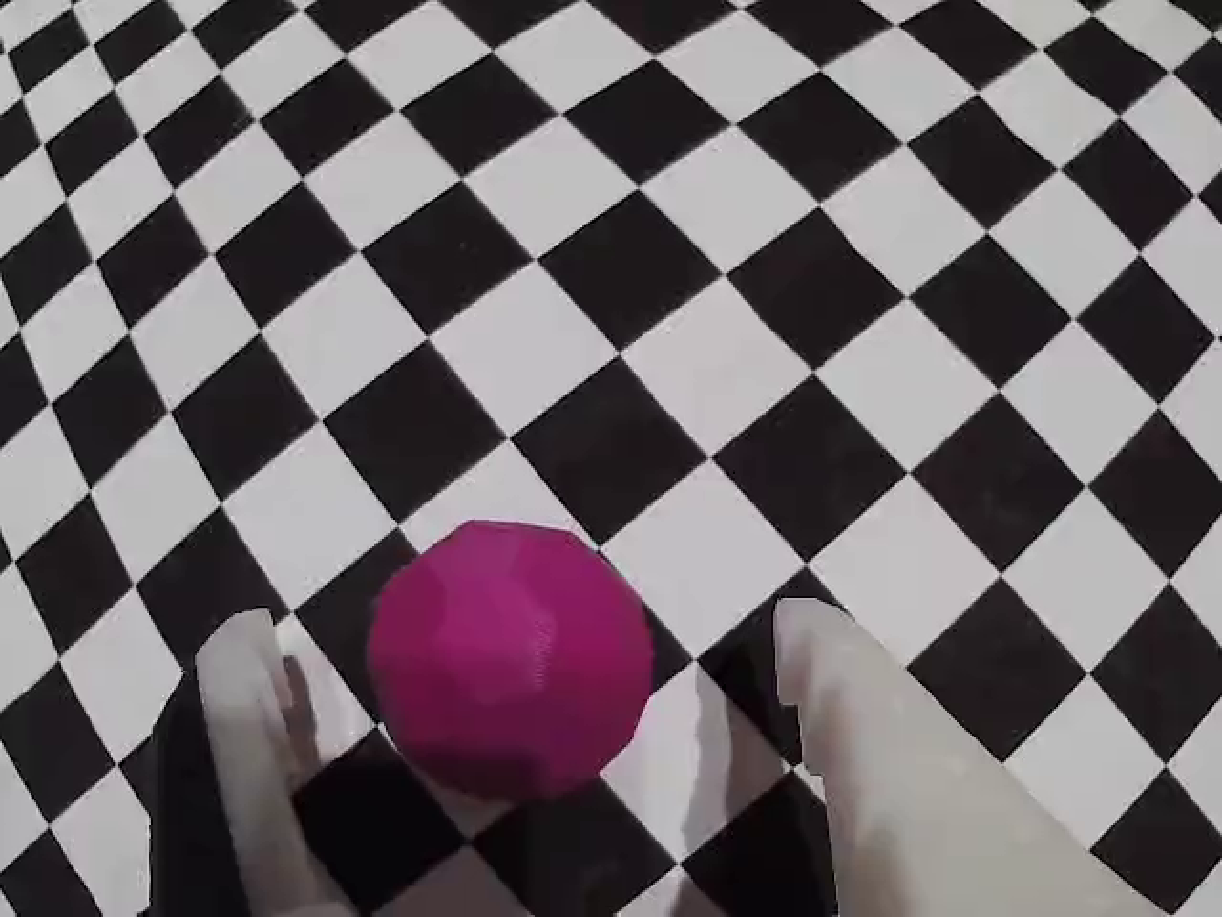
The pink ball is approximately 3.3 cm in width.
